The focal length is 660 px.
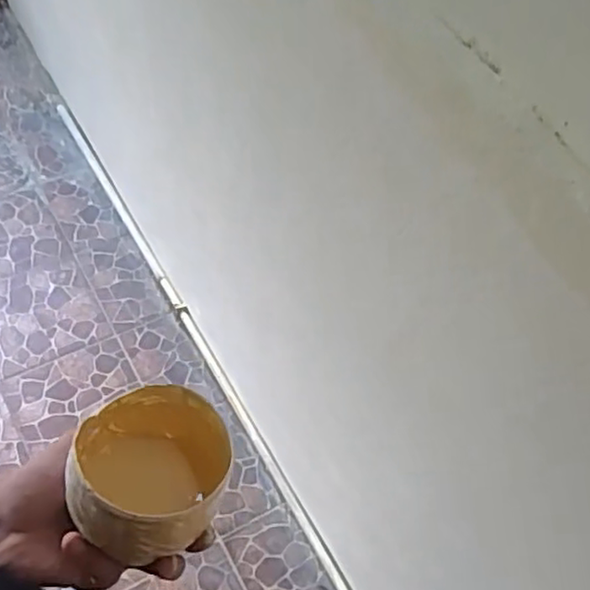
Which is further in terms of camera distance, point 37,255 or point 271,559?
point 37,255

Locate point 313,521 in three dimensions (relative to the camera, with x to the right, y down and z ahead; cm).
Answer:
(4.0, 49.5, 141.6)

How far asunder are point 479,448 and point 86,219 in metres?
1.56

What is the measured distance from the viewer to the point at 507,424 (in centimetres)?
63.1

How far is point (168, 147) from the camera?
182.5 cm

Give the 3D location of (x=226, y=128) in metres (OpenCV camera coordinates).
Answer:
(-0.158, -0.386, 1.567)

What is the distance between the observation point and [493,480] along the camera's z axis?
0.68 meters

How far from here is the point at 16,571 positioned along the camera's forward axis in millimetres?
412

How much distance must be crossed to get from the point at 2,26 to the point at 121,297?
1286mm

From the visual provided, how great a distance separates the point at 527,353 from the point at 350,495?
0.77 m

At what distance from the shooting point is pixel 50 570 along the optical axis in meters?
0.42

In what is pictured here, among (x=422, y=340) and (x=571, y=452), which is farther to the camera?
(x=422, y=340)

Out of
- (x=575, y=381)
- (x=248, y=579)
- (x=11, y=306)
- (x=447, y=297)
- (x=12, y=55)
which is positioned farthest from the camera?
(x=12, y=55)

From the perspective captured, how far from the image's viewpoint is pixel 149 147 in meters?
1.86

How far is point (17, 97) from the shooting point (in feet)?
7.34

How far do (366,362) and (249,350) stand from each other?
73.1 cm

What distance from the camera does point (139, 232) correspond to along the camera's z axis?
75.46 inches

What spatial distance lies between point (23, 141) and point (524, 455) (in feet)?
6.42

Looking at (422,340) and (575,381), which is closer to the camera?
(575,381)

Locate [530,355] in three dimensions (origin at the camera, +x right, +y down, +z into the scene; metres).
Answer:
(0.206, 0.053, 0.571)

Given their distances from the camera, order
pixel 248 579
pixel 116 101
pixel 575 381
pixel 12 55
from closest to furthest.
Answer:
pixel 575 381 → pixel 248 579 → pixel 116 101 → pixel 12 55

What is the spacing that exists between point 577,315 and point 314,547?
108.5 centimetres

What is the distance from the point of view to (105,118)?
6.550 ft
